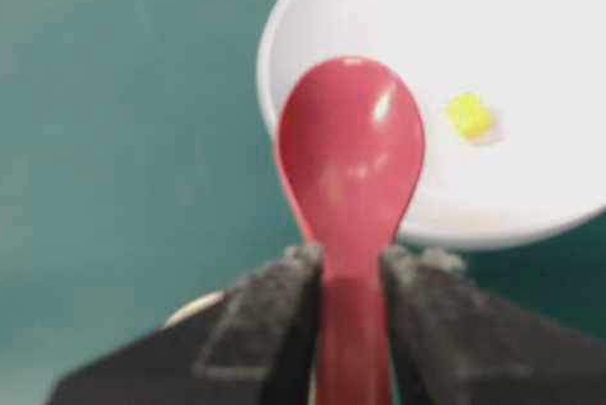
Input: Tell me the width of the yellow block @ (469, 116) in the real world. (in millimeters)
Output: 15
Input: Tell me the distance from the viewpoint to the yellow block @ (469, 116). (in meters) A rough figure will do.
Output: 0.33
